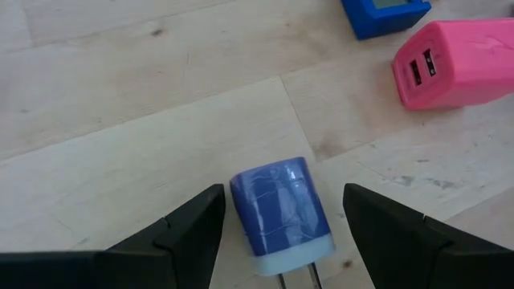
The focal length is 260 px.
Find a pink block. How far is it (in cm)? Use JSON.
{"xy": [450, 52], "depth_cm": 10.6}
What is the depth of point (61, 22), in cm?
12.0
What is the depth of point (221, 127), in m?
0.119
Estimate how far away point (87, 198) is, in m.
0.106
